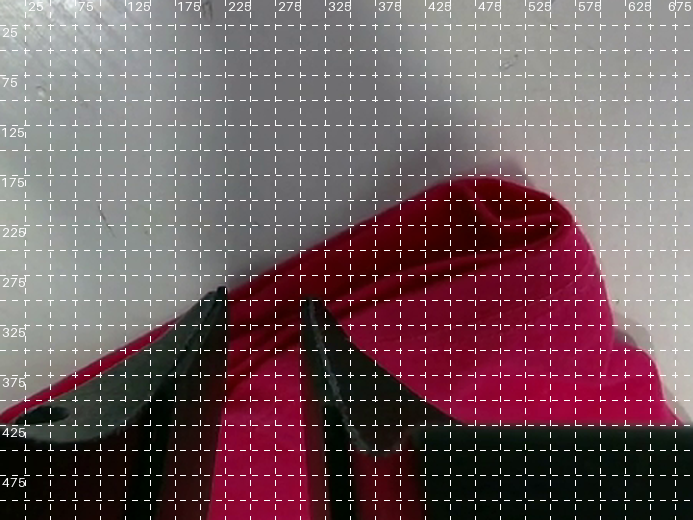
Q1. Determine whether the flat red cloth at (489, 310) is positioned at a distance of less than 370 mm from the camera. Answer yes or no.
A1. yes

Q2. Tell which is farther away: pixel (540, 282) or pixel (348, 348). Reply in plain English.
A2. Given pixel (540, 282) and pixel (348, 348), the farther one from the lens is pixel (540, 282).

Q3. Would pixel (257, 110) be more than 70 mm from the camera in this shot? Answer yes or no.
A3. yes

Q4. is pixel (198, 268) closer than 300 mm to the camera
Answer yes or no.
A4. yes

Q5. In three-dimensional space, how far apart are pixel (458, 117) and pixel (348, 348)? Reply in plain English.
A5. In the real scene, pixel (458, 117) and pixel (348, 348) are separated by 63 mm, point to point.

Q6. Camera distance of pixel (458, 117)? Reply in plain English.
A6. Measured from the camera, pixel (458, 117) is 140 mm away.

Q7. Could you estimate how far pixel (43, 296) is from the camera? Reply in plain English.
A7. Pixel (43, 296) sits 153 mm from the camera.

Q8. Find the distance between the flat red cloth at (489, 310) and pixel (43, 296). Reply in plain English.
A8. As the crow flies, the flat red cloth at (489, 310) to pixel (43, 296) is 116 mm.

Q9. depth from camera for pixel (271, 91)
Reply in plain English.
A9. The estimated depth of pixel (271, 91) from the camera is 128 mm.

